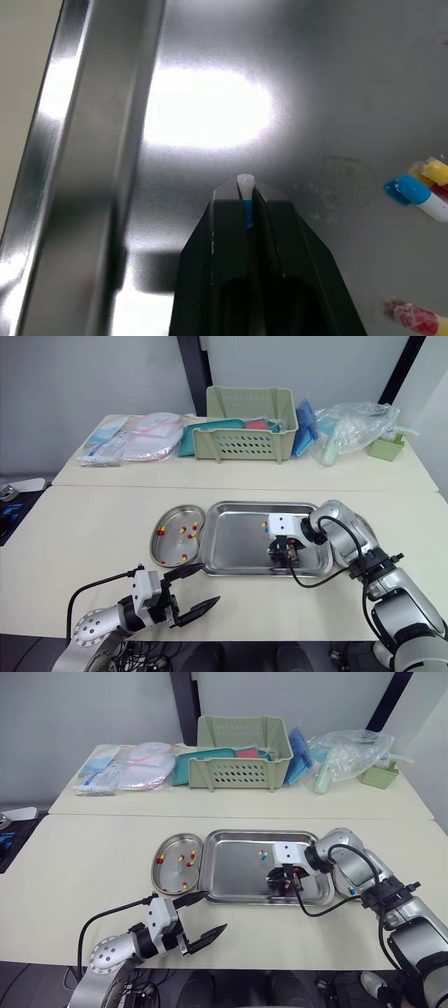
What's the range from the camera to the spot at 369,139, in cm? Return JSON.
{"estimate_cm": 11.3}
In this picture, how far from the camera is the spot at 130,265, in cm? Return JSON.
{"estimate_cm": 9.9}
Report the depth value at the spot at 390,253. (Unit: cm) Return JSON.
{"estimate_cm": 10.4}
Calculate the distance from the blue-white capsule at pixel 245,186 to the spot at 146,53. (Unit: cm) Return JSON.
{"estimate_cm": 7.2}
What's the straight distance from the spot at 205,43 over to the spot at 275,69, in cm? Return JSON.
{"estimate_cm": 3.3}
